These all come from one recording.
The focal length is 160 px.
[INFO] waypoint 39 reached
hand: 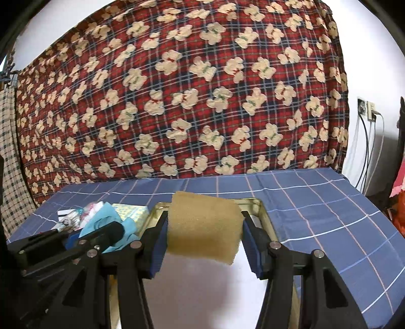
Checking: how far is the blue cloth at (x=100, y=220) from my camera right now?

about 0.119m

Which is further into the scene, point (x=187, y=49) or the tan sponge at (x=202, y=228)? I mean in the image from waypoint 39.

point (x=187, y=49)

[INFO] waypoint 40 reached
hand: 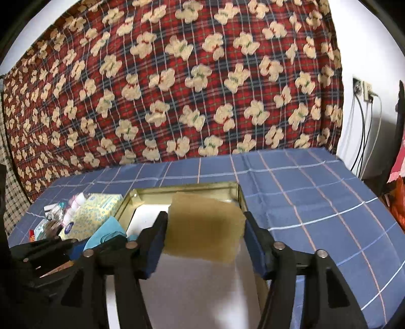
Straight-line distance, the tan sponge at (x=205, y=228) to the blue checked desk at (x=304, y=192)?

about 0.274m

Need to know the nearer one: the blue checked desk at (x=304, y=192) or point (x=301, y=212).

point (x=301, y=212)

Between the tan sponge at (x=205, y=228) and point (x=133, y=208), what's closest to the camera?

the tan sponge at (x=205, y=228)

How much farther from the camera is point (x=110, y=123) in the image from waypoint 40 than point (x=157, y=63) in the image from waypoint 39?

0.052m

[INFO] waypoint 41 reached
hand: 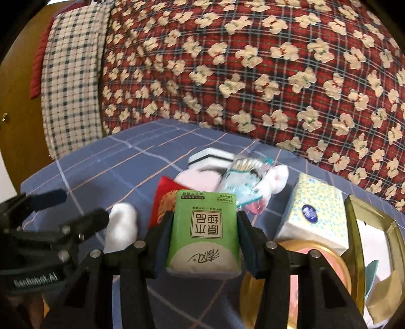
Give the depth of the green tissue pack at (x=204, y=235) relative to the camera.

about 0.098m

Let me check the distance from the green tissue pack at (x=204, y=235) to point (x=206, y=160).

about 0.146m

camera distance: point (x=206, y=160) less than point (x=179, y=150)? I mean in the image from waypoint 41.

yes

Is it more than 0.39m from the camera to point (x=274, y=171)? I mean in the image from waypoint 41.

no

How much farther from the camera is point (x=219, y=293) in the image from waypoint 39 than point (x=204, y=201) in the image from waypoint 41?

0.037m

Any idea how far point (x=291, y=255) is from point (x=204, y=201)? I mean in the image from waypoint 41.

about 0.074m

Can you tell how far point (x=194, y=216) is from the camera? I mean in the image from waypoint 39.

about 0.101m

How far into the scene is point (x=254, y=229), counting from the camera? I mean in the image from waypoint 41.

about 0.093m

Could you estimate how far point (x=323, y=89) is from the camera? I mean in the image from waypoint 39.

about 0.357m

